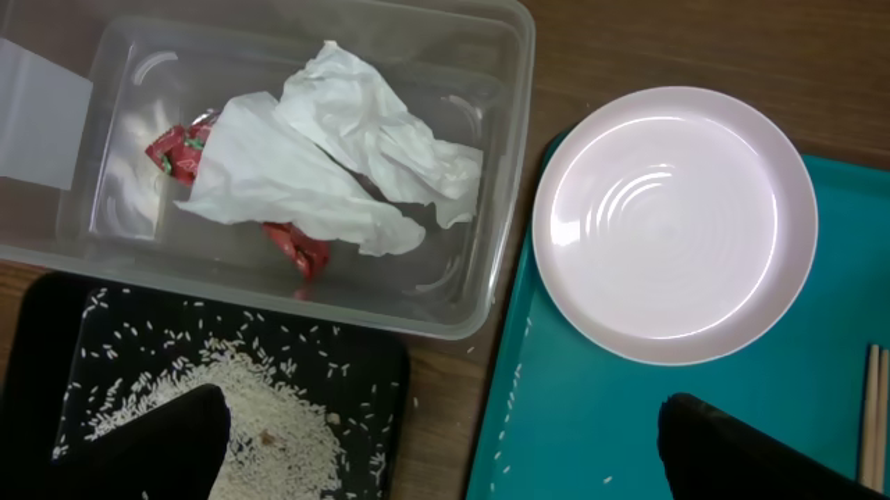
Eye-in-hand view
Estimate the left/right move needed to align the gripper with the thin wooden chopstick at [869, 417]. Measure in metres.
right by 0.295 metres
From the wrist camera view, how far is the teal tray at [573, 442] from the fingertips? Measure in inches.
10.4 inches
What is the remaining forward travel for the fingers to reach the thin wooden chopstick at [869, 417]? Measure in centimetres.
15.9 centimetres
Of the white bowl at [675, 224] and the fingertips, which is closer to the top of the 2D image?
the white bowl at [675, 224]
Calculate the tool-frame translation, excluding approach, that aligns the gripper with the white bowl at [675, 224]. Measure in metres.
right by 0.164 metres and down by 0.052 metres
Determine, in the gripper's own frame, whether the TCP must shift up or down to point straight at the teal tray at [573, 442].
down
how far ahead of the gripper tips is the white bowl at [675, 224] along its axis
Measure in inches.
8.9 inches
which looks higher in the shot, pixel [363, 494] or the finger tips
the finger tips
